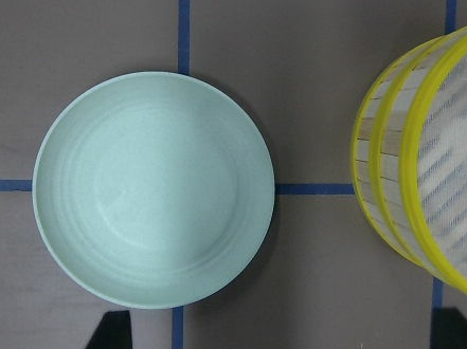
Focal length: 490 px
Need the left-right offset of the pale green plate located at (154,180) wrt the fingertips.
8.8cm to the left
How far must you still advance to be level with the pale green plate?
approx. 27.2cm
